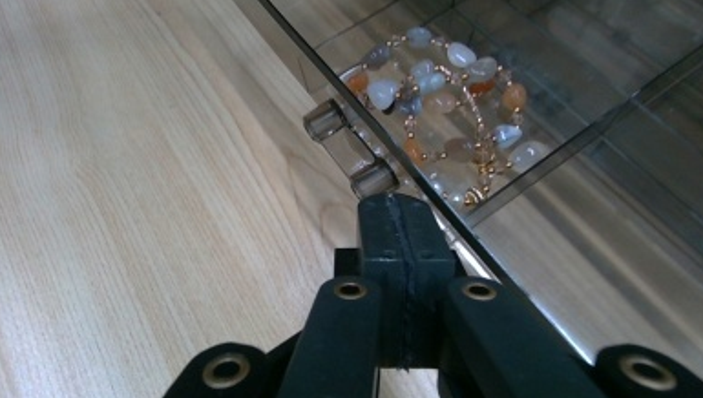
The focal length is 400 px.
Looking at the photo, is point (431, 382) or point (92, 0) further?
point (92, 0)

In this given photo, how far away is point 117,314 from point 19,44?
158 mm

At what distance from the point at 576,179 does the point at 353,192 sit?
0.290 ft

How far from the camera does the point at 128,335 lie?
135 millimetres

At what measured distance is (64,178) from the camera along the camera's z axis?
0.164 meters

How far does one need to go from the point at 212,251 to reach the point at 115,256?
0.036m

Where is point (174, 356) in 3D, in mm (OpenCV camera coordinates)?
(-59, 52, 131)

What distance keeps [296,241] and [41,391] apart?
3.70 inches

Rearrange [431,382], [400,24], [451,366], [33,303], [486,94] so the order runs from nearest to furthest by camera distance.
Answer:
[451,366] < [431,382] < [33,303] < [486,94] < [400,24]

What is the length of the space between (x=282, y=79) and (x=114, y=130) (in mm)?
77

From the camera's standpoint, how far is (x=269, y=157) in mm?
165

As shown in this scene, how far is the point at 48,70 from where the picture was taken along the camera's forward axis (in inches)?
7.53

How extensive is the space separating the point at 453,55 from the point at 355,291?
15.0cm

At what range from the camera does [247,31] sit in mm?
199

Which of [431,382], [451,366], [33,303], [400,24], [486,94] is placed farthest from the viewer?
[400,24]

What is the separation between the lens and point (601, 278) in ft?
0.453

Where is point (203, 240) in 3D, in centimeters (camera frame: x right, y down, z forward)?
(-5.6, 1.5, 15.0)

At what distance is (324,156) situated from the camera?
0.164m

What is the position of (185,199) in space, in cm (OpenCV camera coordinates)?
(-6.6, 0.0, 15.7)

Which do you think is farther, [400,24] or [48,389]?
[400,24]

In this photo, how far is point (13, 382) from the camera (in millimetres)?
129

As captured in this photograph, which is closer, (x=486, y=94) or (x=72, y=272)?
(x=72, y=272)

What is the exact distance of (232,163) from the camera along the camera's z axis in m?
0.164
